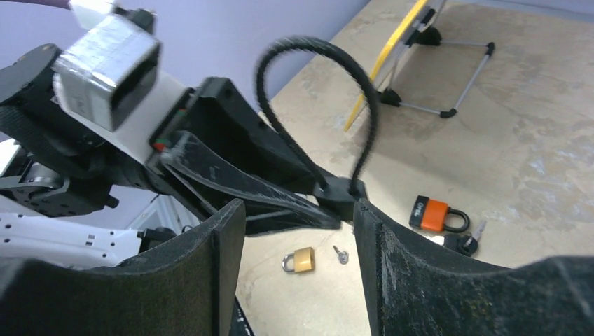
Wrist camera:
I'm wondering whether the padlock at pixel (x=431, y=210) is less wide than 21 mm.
no
